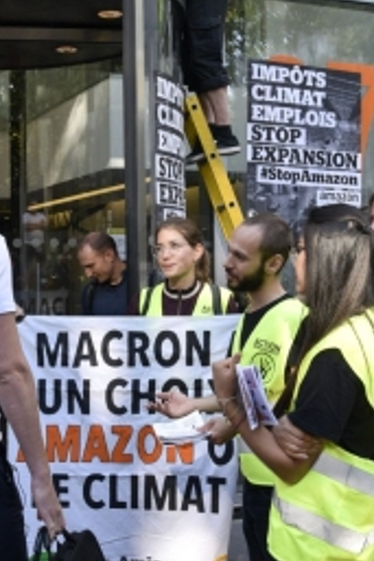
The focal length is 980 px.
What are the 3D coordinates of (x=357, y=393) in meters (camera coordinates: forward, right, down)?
(2.56, 0.44, 0.29)

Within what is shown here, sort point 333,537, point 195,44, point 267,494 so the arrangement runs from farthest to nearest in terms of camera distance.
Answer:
point 195,44 > point 267,494 > point 333,537

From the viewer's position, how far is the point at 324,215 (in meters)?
2.96

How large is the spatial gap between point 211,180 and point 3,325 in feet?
9.97

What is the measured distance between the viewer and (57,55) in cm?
645

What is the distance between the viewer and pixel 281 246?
3.42m

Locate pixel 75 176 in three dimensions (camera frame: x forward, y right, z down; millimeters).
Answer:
(6601, -756, -704)

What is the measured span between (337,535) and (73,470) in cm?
183

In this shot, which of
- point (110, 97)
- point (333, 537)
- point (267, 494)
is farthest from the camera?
point (110, 97)

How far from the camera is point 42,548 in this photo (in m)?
3.02

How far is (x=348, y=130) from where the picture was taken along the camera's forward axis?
7.38 meters

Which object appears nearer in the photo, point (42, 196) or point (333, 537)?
point (333, 537)

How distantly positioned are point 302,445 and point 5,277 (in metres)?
0.94

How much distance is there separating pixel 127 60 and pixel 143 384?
5.41 ft

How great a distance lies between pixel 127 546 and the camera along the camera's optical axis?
416 centimetres

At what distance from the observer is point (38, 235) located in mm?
6774

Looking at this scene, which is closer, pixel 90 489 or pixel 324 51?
pixel 90 489

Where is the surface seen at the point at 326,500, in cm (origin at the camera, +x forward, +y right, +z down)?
(260, 36, 57)

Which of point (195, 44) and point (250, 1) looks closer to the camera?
point (195, 44)

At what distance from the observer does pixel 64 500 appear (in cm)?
418

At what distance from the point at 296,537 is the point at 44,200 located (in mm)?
4471

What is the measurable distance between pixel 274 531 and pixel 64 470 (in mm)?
1660

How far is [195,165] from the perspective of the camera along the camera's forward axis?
612cm
